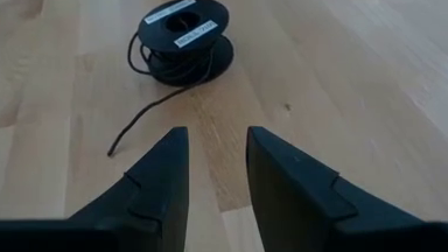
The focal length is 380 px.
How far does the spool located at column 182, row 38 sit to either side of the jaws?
Left: 1.1 centimeters.
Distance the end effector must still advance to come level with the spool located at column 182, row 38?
16.1 centimeters.
